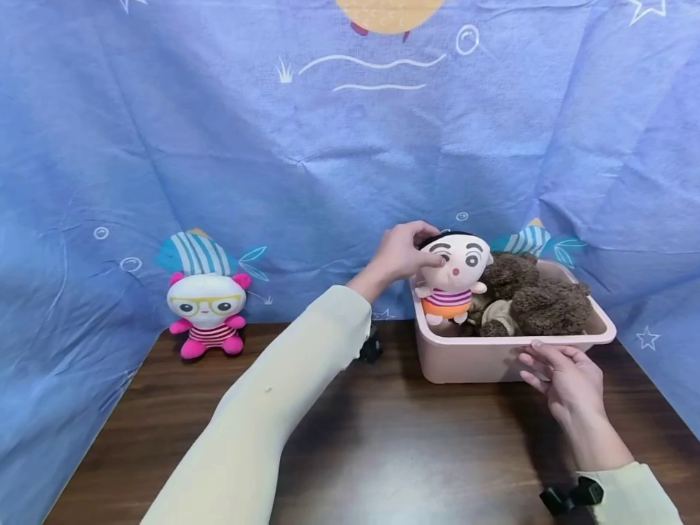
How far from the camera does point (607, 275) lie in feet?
1.840

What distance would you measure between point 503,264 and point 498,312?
3.77 inches

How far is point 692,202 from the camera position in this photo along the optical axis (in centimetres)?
38.2

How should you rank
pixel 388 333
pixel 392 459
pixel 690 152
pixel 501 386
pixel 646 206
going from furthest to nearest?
pixel 388 333, pixel 501 386, pixel 392 459, pixel 646 206, pixel 690 152

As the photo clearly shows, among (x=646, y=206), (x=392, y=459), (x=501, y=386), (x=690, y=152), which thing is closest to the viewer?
(x=690, y=152)

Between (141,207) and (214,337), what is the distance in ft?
0.976

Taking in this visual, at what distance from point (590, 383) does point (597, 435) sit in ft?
0.224

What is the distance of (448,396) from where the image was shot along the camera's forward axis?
1.989 ft

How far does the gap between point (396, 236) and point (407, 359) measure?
1.102ft

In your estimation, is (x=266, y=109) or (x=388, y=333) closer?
(x=266, y=109)

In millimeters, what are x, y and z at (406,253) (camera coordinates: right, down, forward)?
(79, -14, 467)

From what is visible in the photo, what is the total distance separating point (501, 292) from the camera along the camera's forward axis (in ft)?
1.969

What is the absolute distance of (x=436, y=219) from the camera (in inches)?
23.87

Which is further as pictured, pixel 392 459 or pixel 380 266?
pixel 392 459

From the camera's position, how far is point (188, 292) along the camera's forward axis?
632 mm

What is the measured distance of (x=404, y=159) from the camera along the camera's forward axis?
0.524 meters

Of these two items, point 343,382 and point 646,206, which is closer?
point 646,206

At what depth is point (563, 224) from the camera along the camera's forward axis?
23.39 inches

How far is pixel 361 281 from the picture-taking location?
1.431 ft

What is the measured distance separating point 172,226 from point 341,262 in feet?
0.979

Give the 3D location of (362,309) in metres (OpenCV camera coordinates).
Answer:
(0.015, 0.063, 0.405)

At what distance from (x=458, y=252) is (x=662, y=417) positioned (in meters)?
0.509

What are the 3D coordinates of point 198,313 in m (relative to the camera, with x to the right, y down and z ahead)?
(-0.274, 0.104, 0.645)
